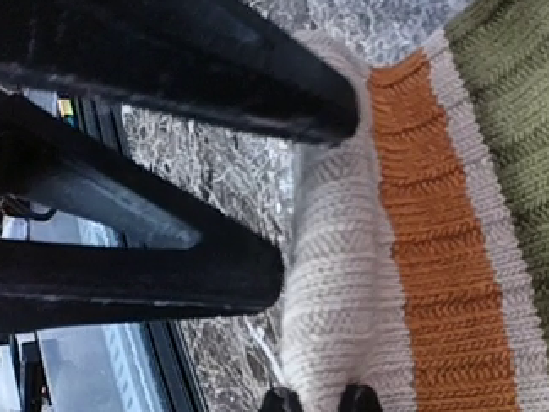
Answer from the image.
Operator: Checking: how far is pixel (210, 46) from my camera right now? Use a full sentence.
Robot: The distance between the camera and pixel (210, 46) comes out to 0.068 m.
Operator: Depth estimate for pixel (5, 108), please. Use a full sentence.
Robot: From the lens, pixel (5, 108) is about 0.103 m away.
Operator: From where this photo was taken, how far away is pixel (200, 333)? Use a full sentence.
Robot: Along the camera's viewing axis, pixel (200, 333) is 0.241 m out.
